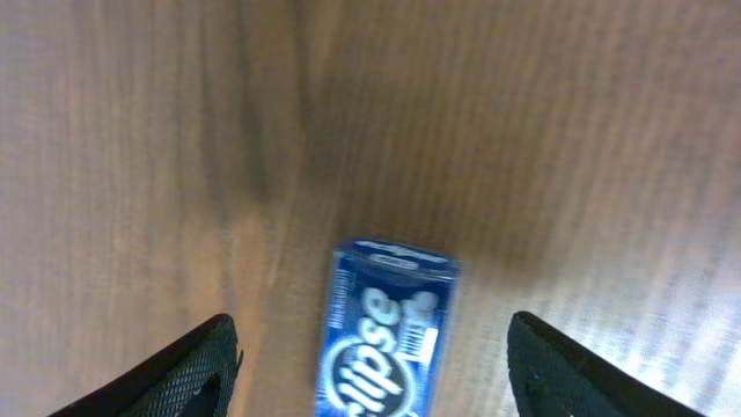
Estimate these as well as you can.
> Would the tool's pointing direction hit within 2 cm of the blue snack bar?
yes
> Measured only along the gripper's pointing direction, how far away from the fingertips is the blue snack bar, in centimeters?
1.9 cm
